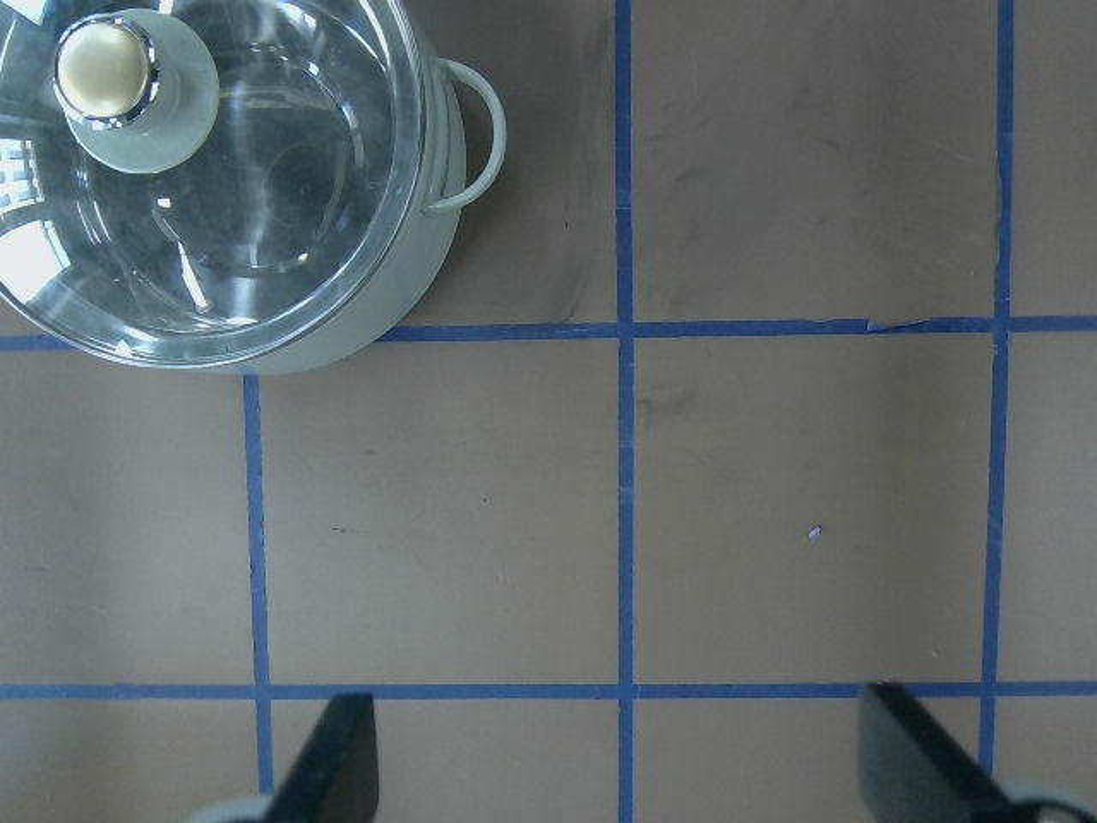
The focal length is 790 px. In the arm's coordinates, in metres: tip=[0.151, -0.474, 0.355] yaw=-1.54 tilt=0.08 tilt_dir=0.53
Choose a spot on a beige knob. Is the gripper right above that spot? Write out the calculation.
Beige knob: pixel (105, 69)
Where the gripper would land: (593, 486)
Offset right in the picture ≈ -0.191 m
Offset up in the picture ≈ 0.193 m
Picture right, in the arm's axes = (cos(yaw), sin(yaw)) = (cos(-1.54), sin(-1.54)) = (0.031, -1.000)
Picture up, in the arm's axes = (-sin(yaw), cos(yaw)) = (1.000, 0.031)
Move = offset right × picture right + offset up × picture up = -0.191 × (0.031, -1.000) + 0.193 × (1.000, 0.031) = (0.187, 0.197) m
New position = tip + move = (0.151, -0.474) + (0.187, 0.197) = (0.338, -0.277) m
Length of the move = √(0.187² + 0.197²) = 0.272 m
Lined up (within 0.02 m)? 0.272 ≥ 0.02, so no
